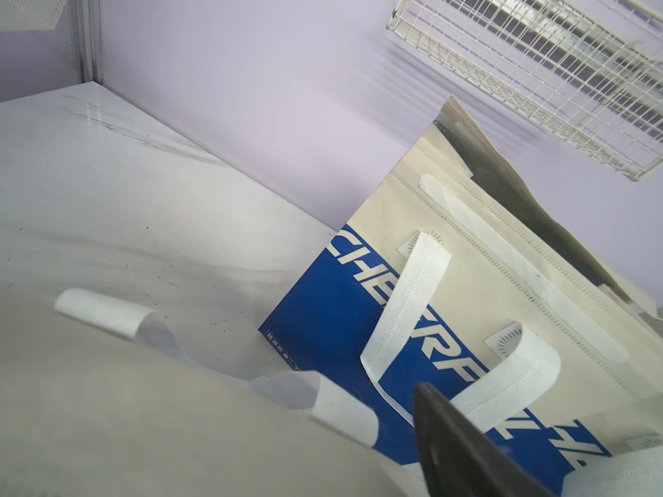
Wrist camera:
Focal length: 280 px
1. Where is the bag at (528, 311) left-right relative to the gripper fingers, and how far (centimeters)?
Right: 15.4 cm.
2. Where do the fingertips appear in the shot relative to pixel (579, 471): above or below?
Above.
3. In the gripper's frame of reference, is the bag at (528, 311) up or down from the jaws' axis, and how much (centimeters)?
Down: 3.2 cm.
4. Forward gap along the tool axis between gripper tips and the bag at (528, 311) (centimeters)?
8.4 cm.
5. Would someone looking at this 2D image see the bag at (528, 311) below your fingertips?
No.
